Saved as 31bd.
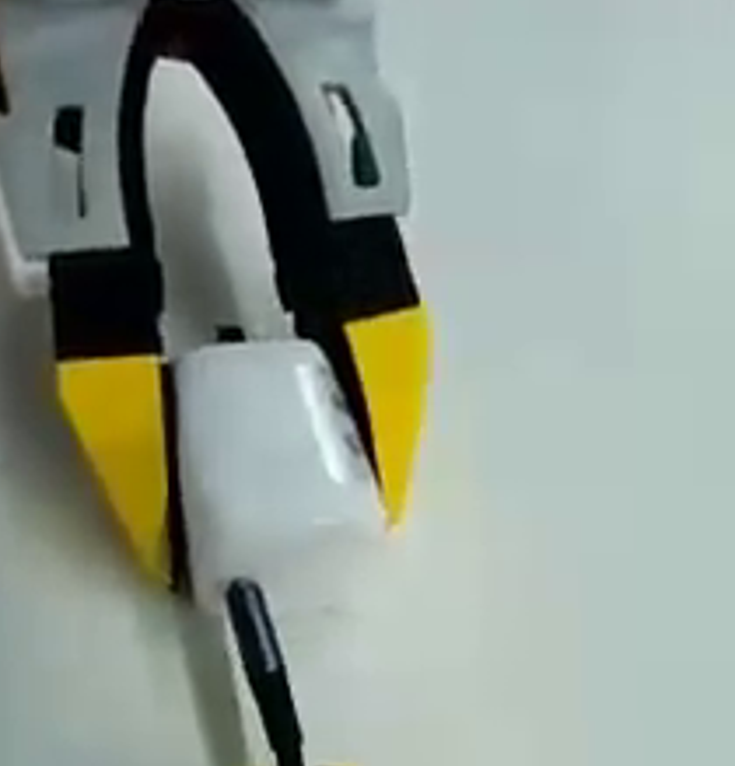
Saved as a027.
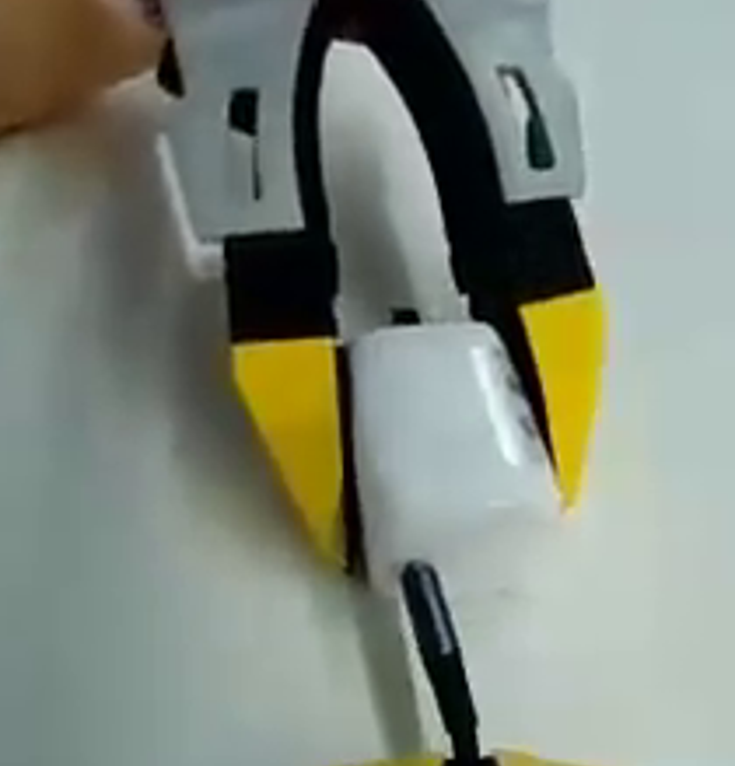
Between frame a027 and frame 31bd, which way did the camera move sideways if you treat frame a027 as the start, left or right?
Right

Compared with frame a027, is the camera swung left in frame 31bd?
No

